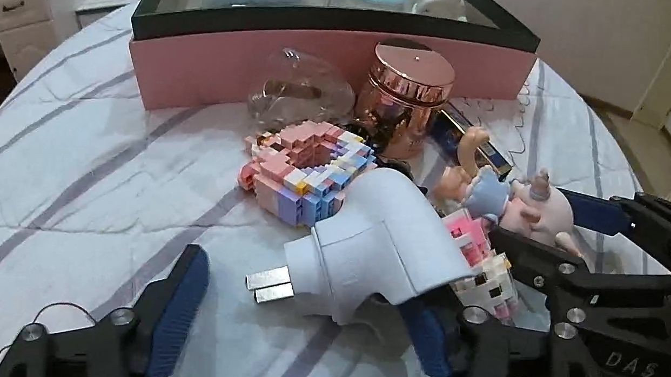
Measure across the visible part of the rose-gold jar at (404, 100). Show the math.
Actual size ≈ 3.8 cm
Edge pixels: (364, 85), (435, 112)
Size in pixels = √((435 − 364)² + (112 − 85)²) = 76 px
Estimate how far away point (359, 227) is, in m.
0.100
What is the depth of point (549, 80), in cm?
26.5
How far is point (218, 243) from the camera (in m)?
0.129
